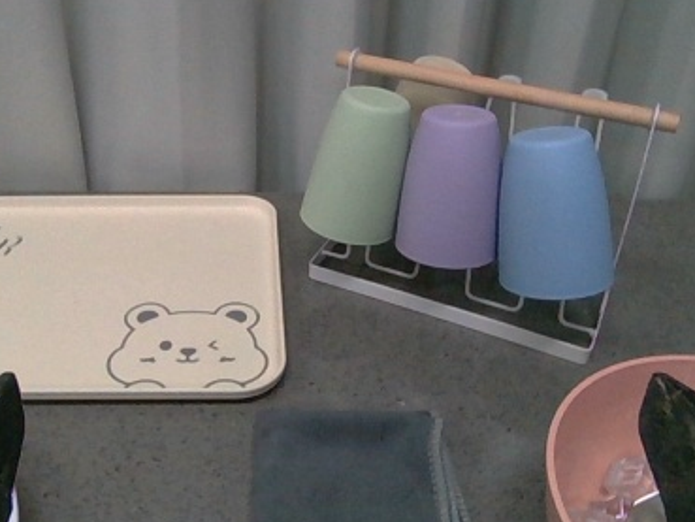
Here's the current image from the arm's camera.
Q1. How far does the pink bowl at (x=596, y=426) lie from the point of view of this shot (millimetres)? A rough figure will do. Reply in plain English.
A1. Roughly 404mm.

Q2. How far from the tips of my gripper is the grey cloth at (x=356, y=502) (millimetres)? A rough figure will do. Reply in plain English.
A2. About 364mm from the grey cloth.

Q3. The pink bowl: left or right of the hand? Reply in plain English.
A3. For the pink bowl, it's right.

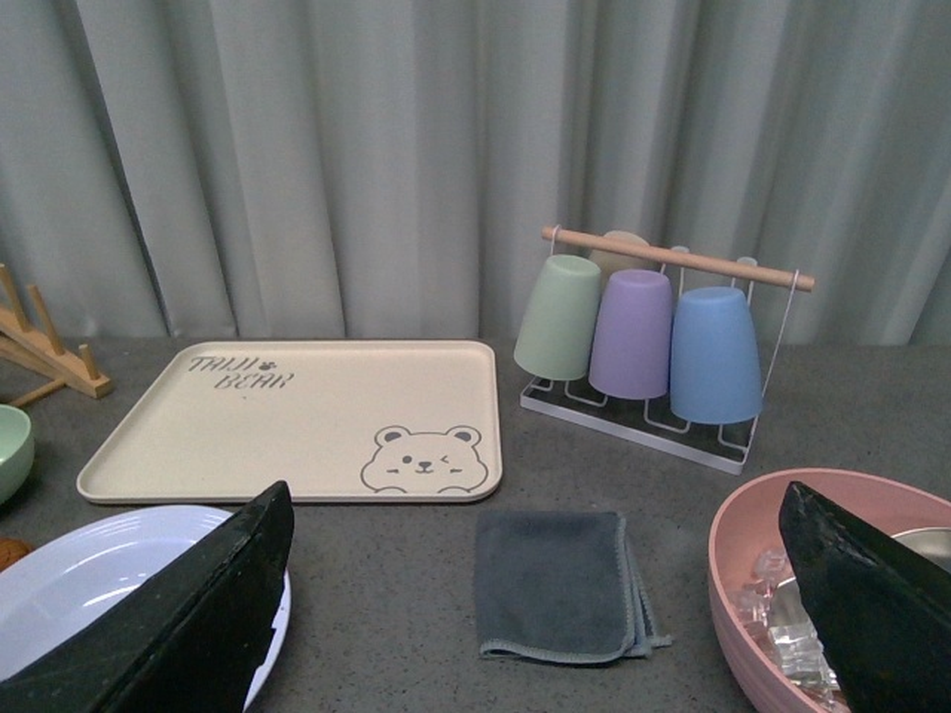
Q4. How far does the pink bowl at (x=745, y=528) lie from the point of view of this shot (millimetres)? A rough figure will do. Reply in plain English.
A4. Roughly 402mm.

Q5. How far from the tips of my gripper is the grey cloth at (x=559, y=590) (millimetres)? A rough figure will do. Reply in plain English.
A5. About 360mm from the grey cloth.

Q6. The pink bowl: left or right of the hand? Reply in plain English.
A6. For the pink bowl, it's right.

